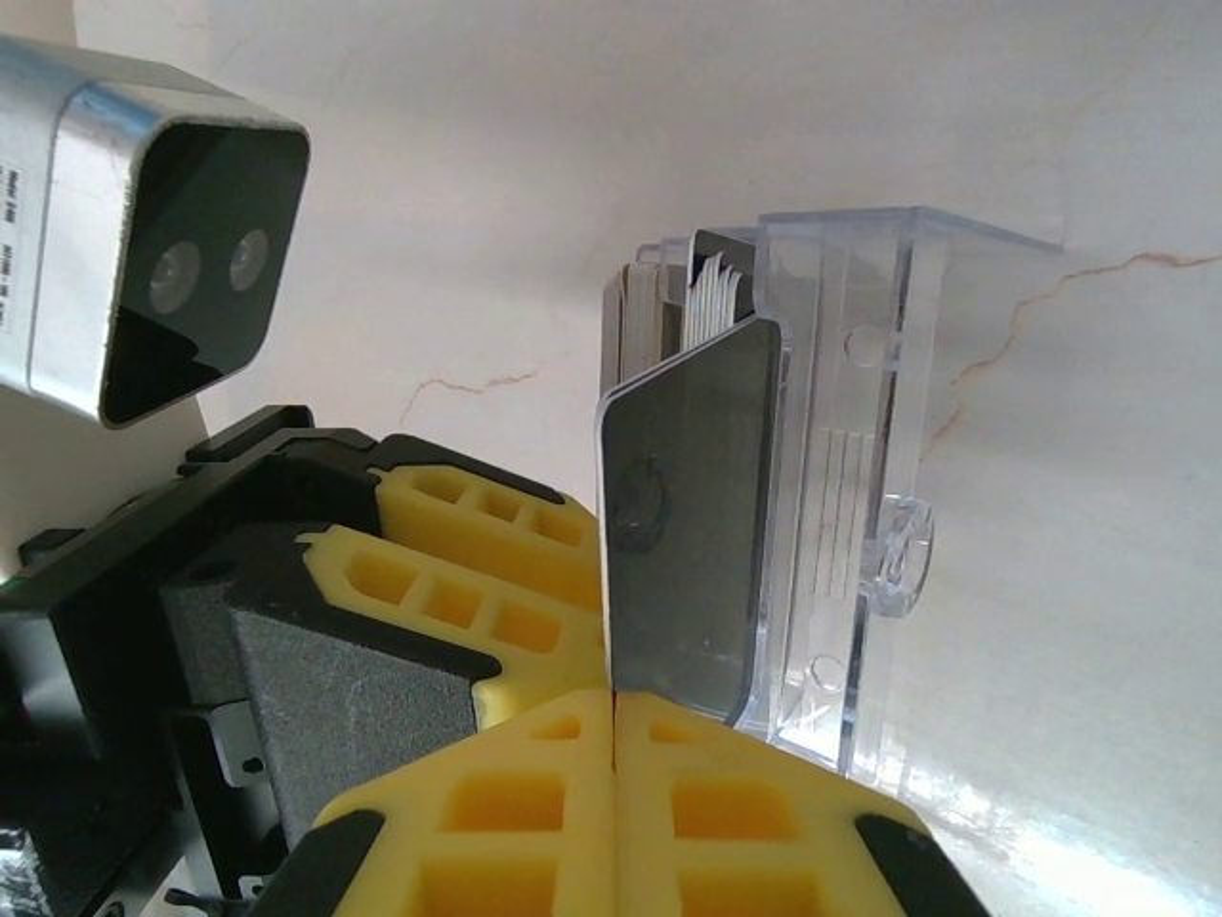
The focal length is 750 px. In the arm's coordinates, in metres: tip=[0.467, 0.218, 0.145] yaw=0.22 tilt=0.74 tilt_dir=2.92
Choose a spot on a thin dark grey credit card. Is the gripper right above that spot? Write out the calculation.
Thin dark grey credit card: pixel (684, 430)
Spot straight below the gripper: (930, 527)
Error right in the image ≈ -0.005 m
Error up in the image ≈ 0.035 m
Image right, in the arm's axes = (cos(yaw), sin(yaw)) = (cos(0.22), sin(0.22)) = (0.976, 0.218)
Image up, in the arm's axes = (-sin(yaw), cos(yaw)) = (-0.218, 0.976)
Move = error right × image right + error up × image up = -0.005 × (0.976, 0.218) + 0.035 × (-0.218, 0.976) = (-0.013, 0.033) m
New position = tip + move = (0.467, 0.218) + (-0.013, 0.033) = (0.454, 0.251) m
Distance to move = √((-0.013)² + 0.033²) = 0.035 m
Lined up (within 0.02 m)? 0.035 ≥ 0.02, so no
